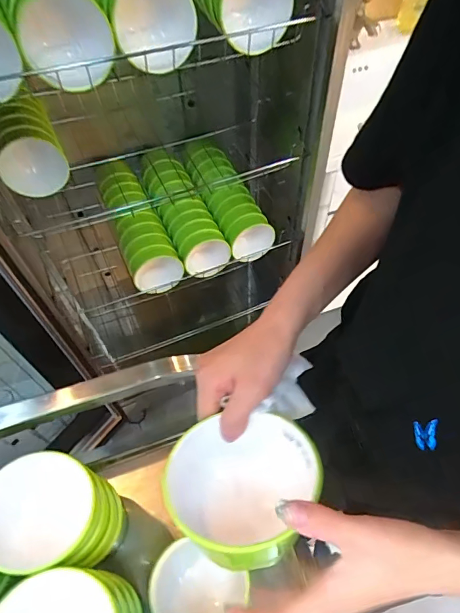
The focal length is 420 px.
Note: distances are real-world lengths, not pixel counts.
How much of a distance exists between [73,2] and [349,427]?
2.065 ft

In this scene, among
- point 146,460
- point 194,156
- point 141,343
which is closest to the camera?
point 146,460

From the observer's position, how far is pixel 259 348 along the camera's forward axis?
12.80 inches

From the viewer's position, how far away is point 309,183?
0.91 m

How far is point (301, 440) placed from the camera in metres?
0.31

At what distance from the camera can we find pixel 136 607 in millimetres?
437

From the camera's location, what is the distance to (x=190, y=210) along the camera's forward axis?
0.99m

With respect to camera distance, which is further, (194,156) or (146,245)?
(194,156)

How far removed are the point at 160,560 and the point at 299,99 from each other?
2.883 feet

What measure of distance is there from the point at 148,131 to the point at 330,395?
923 millimetres

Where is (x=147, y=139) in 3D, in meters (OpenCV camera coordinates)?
(-0.199, -0.407, 1.149)

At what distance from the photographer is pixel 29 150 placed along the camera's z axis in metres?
0.78

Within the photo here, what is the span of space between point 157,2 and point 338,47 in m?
0.26

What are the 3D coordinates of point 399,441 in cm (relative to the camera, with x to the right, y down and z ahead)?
(17.5, 13.9, 40.4)

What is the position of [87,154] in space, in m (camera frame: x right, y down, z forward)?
(-0.338, -0.354, 1.115)

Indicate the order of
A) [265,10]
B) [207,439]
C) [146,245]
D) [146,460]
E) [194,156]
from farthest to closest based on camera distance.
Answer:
[194,156], [146,245], [265,10], [146,460], [207,439]

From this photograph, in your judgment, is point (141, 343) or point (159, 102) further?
point (141, 343)

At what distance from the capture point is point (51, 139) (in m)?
0.81

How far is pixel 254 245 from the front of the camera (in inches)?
39.20

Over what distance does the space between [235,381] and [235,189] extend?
29.23 inches

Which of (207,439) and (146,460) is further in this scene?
(146,460)

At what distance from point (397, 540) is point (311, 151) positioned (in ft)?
2.54

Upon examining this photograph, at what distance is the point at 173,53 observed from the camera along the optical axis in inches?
24.74
